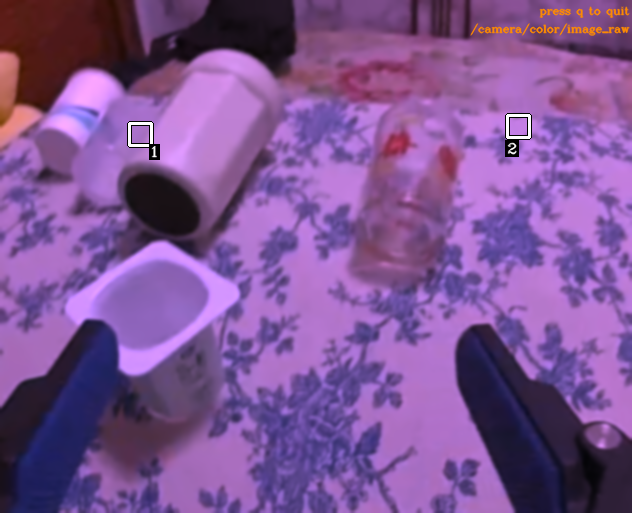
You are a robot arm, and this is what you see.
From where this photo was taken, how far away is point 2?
I'd estimate 17.0 inches.
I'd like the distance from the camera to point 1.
I'd say 14.9 inches.
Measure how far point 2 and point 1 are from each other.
About 12.8 inches.
